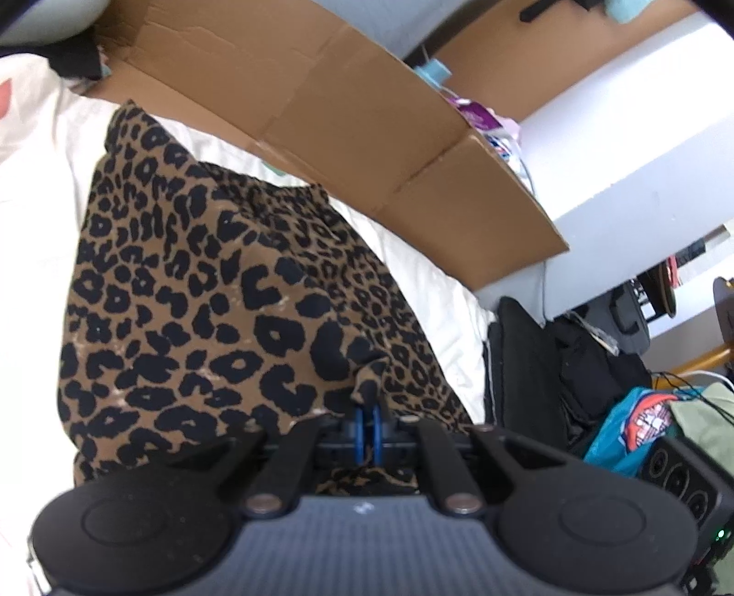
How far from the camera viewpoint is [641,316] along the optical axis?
2.423 feet

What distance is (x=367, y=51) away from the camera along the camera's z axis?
0.31 meters

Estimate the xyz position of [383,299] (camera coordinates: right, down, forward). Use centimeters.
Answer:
(2.5, -2.9, 40.5)

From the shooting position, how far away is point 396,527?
54 millimetres

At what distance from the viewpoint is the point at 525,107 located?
568mm

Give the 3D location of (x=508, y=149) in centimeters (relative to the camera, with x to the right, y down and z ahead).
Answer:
(22.4, -26.6, 43.3)

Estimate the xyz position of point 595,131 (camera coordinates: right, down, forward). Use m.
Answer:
(0.410, -0.338, 0.419)

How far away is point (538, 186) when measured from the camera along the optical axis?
50.1 centimetres

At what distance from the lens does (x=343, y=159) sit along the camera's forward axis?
43.7 cm

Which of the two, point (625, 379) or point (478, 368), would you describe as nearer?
point (478, 368)

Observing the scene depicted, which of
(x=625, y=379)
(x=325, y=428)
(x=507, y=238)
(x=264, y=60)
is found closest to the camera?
(x=325, y=428)

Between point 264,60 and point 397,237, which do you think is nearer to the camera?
point 264,60

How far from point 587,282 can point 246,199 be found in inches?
22.82

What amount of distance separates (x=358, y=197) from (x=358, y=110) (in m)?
0.14

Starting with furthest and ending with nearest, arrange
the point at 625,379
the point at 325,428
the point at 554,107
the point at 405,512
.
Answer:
the point at 625,379 → the point at 554,107 → the point at 325,428 → the point at 405,512

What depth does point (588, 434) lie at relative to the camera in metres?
0.55

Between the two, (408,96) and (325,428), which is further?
(408,96)

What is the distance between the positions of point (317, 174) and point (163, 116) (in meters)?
0.24

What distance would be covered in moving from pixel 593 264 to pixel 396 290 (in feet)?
1.25

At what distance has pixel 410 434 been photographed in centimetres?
10.3

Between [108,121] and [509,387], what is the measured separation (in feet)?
2.16

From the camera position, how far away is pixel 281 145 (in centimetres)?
43.2
